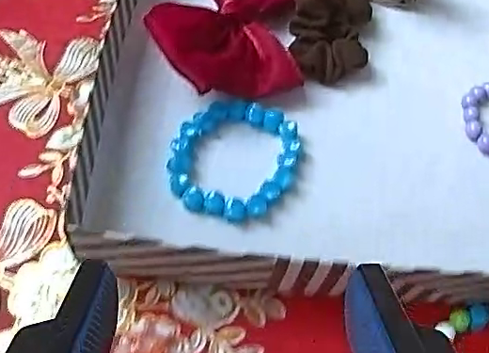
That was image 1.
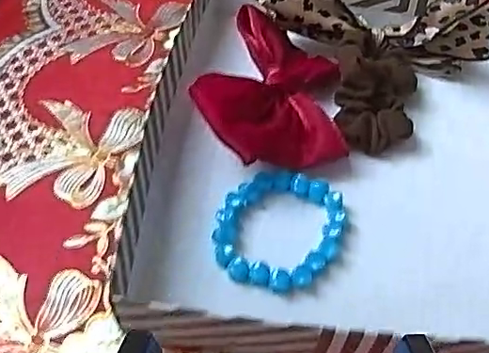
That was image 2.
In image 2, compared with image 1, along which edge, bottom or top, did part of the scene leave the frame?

bottom

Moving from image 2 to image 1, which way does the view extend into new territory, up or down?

down

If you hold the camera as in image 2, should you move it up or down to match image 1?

down

